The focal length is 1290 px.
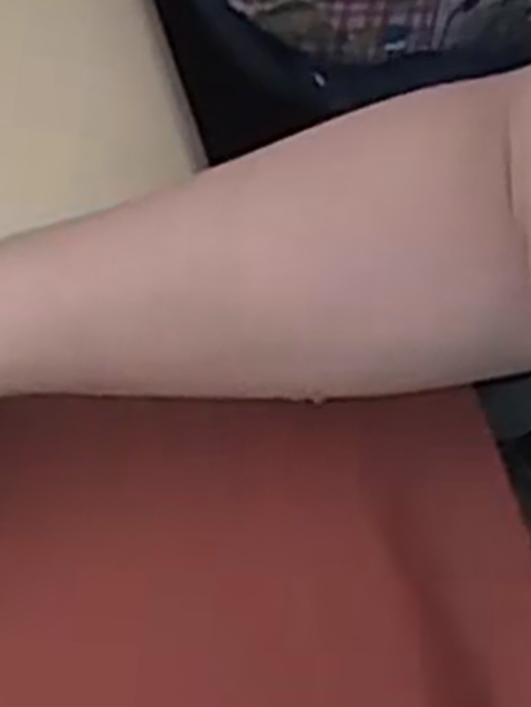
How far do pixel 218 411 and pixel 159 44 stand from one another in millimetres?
259

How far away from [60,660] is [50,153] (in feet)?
0.881

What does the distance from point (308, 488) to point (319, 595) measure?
31mm

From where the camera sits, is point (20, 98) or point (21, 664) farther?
point (20, 98)

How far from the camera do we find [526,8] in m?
0.653

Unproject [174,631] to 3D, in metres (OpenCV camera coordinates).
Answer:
(-0.026, 0.080, 0.388)

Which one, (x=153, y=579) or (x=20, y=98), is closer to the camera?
(x=153, y=579)

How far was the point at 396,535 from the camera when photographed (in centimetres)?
40.2

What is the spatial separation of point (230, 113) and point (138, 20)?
0.062 metres

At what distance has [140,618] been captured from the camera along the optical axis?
388 millimetres

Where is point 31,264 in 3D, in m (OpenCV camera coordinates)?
(-0.069, -0.026, 0.381)

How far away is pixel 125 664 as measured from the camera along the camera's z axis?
385mm

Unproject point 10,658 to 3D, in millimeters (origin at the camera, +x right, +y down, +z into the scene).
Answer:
(-72, 85, 380)

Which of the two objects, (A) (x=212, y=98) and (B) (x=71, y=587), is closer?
(B) (x=71, y=587)

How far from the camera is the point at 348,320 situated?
0.371 meters

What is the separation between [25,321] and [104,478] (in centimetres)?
5.4

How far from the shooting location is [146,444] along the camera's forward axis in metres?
0.398

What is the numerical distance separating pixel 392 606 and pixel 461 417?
2.41 inches

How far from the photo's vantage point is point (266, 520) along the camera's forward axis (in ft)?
1.303

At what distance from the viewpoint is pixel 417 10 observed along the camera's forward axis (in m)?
0.629

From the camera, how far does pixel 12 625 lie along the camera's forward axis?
381mm
